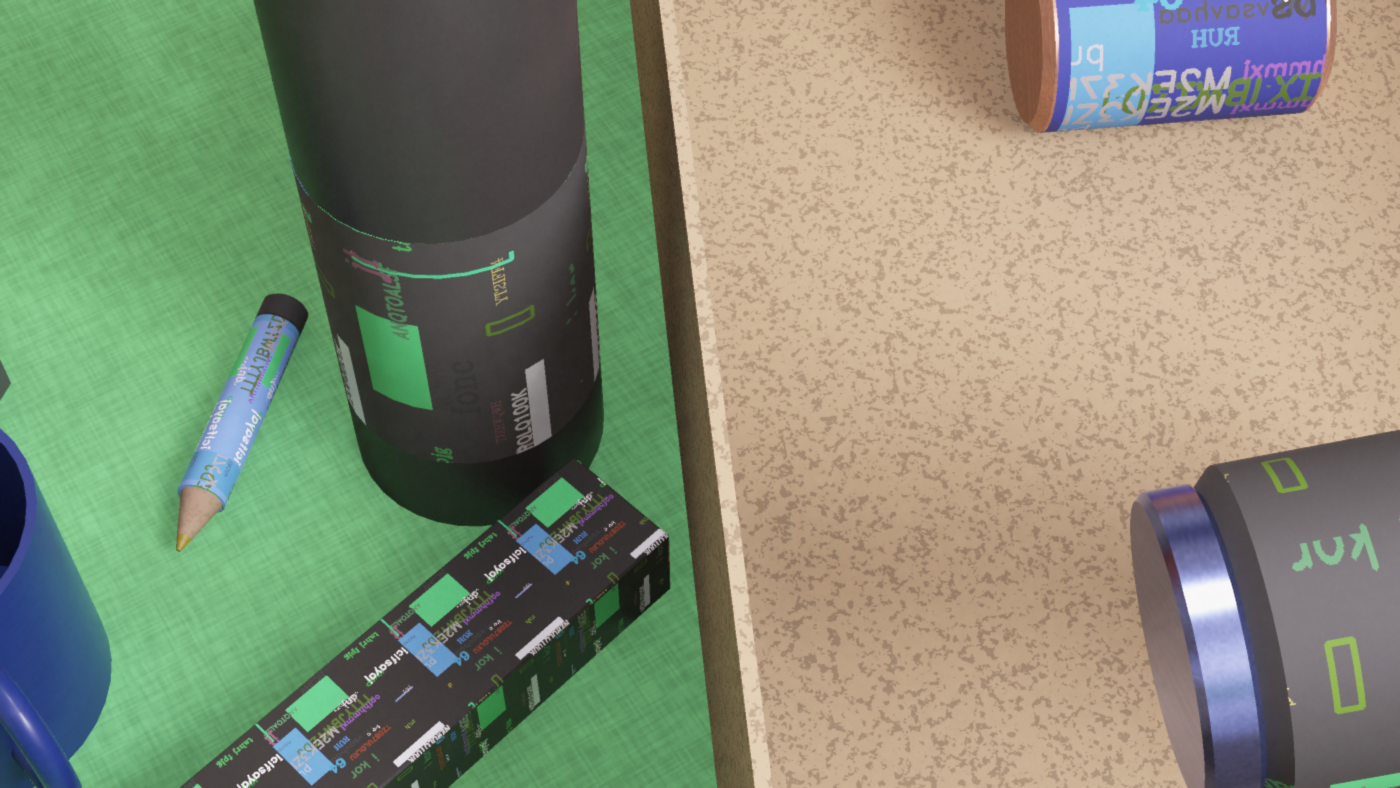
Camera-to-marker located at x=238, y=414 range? about 75.6 centimeters
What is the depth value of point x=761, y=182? about 83.4 centimeters
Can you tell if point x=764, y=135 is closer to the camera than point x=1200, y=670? no
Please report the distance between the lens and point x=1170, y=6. about 79.3 centimeters
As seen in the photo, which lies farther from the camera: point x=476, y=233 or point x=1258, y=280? point x=1258, y=280
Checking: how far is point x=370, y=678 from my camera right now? about 67.6 centimeters
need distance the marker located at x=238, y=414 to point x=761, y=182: about 21.8 centimeters
